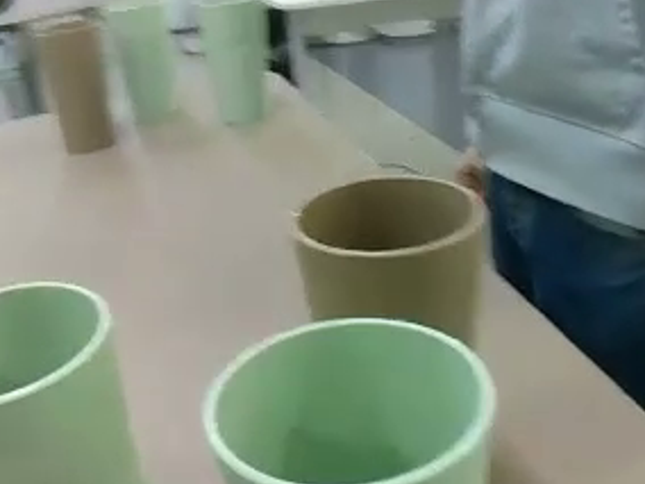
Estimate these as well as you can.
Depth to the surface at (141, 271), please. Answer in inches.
27.7 inches
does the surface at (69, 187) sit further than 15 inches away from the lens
yes
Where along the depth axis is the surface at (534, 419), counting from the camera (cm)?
47.3 centimetres
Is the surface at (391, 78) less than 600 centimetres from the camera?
yes
